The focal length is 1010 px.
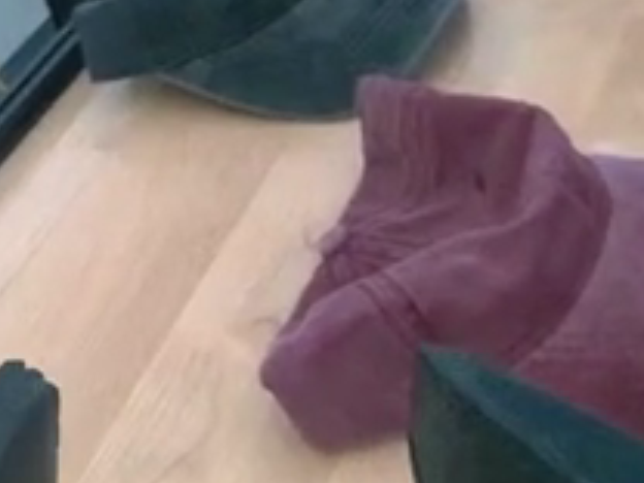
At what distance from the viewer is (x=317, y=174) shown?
506mm

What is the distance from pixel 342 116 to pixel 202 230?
0.334 feet

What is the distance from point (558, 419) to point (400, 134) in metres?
0.375

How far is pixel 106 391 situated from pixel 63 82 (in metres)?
0.248

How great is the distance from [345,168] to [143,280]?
115 millimetres

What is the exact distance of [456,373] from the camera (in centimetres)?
10.1

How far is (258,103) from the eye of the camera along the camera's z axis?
1.774 ft

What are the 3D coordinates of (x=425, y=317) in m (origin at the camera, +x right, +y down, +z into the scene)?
(0.034, 0.026, 0.369)

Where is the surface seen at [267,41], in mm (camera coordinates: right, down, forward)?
(-31, -108, 541)

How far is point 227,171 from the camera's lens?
0.518m

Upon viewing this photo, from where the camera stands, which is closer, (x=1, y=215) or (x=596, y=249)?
(x=596, y=249)

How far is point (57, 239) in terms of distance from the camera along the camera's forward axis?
497 mm

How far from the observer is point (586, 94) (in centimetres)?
52.2

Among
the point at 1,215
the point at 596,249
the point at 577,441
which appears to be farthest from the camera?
the point at 1,215

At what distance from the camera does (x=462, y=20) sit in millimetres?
585

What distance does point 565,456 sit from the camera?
8.3 cm
